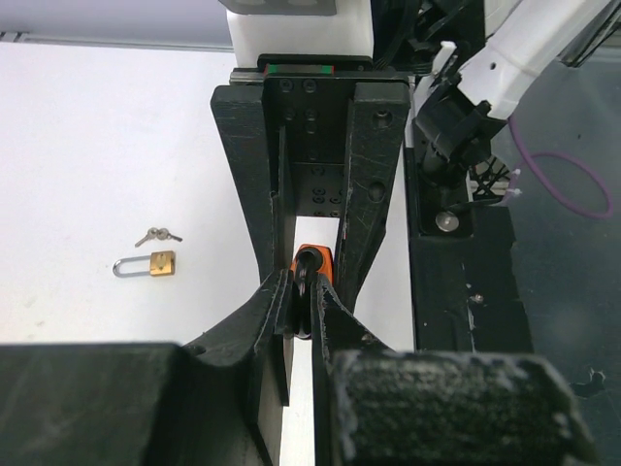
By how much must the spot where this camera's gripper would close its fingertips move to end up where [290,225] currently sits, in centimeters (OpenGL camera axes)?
(-0.8, 2.2, -5.4)

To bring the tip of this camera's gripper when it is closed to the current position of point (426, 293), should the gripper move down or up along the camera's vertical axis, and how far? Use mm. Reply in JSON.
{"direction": "down", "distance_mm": 54}

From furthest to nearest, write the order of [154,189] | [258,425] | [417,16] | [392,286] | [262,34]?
[154,189] > [392,286] > [417,16] > [262,34] > [258,425]

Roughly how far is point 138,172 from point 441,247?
43.1cm

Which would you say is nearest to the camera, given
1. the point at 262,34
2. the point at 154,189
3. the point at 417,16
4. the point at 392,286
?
the point at 262,34

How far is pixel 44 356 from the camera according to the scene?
34 mm

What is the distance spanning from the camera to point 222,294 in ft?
1.51

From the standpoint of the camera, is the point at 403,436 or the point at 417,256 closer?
the point at 403,436

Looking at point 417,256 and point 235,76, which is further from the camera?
point 417,256

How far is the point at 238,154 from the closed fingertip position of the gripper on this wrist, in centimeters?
6.7

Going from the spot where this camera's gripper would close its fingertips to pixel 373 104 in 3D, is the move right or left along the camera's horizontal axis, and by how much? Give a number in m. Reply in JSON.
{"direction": "right", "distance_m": 0.028}

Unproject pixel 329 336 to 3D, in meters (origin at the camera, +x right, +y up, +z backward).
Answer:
(0.003, -0.022, -0.083)

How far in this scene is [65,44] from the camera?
2.144 ft

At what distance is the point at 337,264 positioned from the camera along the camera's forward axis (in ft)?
0.64

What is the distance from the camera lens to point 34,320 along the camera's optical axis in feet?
1.45

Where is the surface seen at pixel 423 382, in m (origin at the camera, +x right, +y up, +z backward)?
(0.009, -0.012, -0.032)

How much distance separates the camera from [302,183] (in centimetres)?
19.7

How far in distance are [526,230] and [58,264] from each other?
61.1cm

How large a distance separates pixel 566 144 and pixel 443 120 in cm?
28.4

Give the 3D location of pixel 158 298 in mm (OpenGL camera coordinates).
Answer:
(-188, -74, -456)

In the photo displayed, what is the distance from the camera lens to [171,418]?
0.03 metres

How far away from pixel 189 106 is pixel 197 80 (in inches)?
2.25

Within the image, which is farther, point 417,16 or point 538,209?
point 538,209

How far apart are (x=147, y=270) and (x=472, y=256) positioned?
0.41 metres

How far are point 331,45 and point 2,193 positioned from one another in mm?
562

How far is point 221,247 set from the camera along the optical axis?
0.49 metres

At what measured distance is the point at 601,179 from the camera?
550 mm
